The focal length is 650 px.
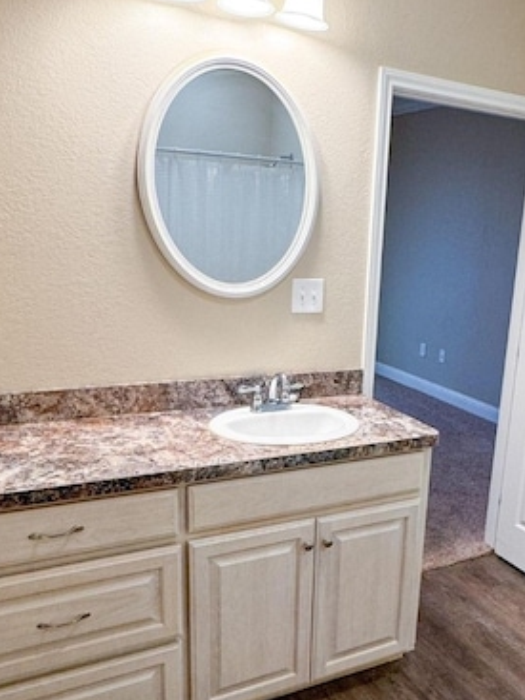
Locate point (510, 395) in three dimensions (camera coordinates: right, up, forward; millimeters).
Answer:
(1074, -203, 2662)

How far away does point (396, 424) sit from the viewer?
2.03m

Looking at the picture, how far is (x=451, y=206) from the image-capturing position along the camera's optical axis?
17.4ft

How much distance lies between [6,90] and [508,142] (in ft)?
12.7

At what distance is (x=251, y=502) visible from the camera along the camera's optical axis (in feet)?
5.67

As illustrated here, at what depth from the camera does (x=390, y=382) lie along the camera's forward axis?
5951 mm

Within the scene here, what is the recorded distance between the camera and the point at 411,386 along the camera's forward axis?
19.0 feet

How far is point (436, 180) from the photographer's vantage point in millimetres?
5463

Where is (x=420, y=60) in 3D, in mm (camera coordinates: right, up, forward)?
(558, 980, 2254)

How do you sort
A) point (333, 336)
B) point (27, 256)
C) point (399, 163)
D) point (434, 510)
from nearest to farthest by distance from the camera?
point (27, 256)
point (333, 336)
point (434, 510)
point (399, 163)

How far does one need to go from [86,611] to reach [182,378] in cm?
76

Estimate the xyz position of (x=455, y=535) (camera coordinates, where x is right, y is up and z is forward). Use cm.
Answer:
(94, -90, 297)

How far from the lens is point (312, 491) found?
1.79 meters

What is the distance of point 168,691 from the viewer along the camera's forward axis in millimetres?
1747

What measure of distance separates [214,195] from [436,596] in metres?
1.73

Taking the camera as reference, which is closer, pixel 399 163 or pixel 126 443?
pixel 126 443

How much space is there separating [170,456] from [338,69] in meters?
1.35

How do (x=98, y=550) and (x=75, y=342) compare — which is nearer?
(x=98, y=550)

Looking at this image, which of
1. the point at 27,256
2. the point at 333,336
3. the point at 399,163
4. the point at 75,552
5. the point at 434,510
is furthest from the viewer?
the point at 399,163

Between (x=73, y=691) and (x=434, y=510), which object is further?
(x=434, y=510)

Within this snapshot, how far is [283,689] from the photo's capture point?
187 cm

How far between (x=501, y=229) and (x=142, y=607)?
411 centimetres

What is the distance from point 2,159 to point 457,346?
414cm
